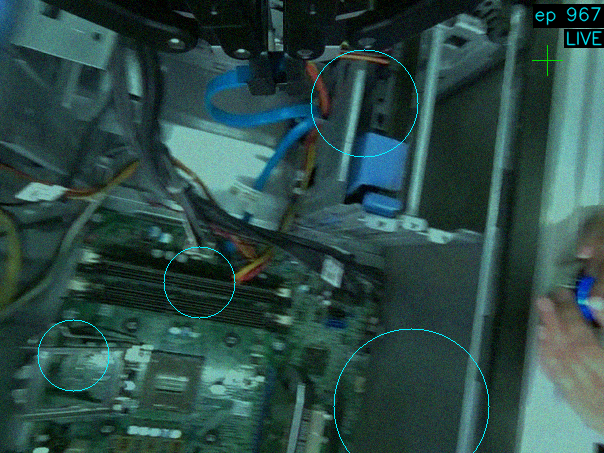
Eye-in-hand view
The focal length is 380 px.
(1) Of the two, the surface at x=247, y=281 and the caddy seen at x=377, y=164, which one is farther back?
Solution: The surface at x=247, y=281 is farther.
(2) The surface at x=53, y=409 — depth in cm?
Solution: 25.5 cm or so.
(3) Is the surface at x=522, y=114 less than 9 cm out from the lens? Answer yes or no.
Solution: No
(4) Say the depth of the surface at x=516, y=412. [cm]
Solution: The camera is 17.7 cm from the surface at x=516, y=412.
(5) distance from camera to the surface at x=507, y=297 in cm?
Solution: About 18.1 cm from the camera.
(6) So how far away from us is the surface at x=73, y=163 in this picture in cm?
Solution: I'd estimate 21.5 cm.
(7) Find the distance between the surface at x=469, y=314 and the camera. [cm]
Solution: Roughly 20.6 cm from the viewpoint.
